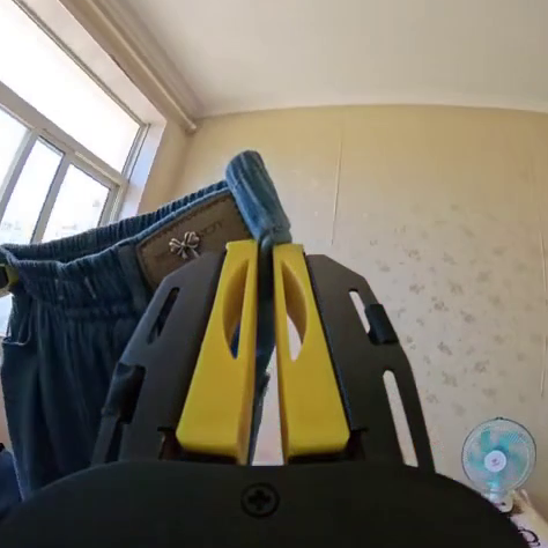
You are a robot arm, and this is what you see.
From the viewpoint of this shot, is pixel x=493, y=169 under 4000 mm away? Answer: yes
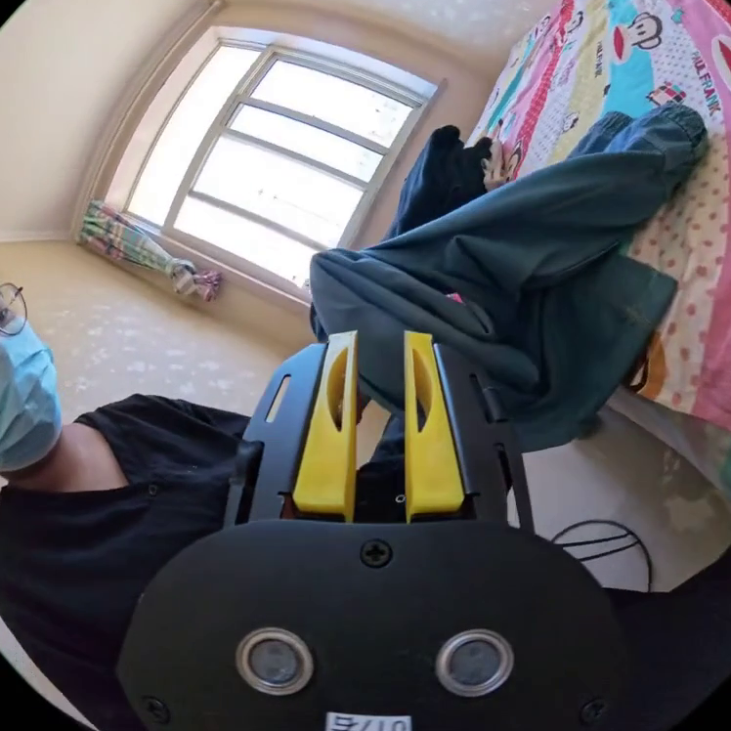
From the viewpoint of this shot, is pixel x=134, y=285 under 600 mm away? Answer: no
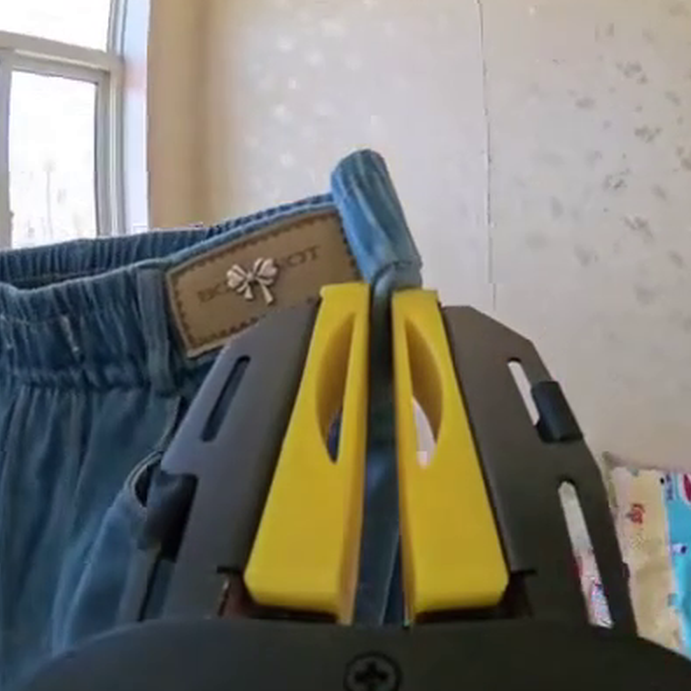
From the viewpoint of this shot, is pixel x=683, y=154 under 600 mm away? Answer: no
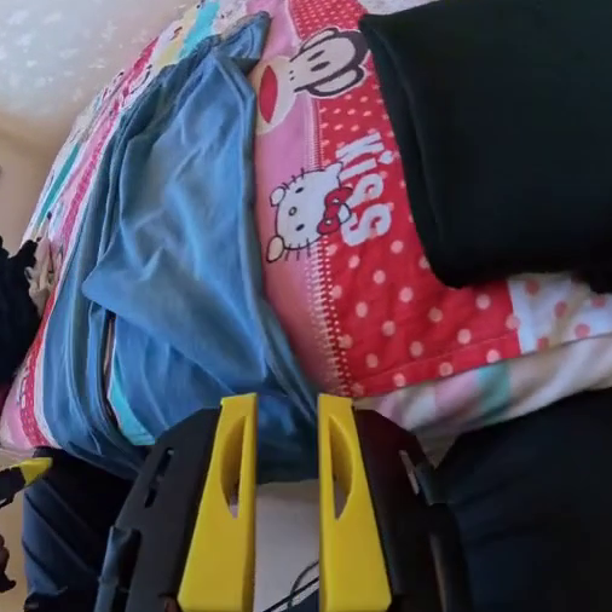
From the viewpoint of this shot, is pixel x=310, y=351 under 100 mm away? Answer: no
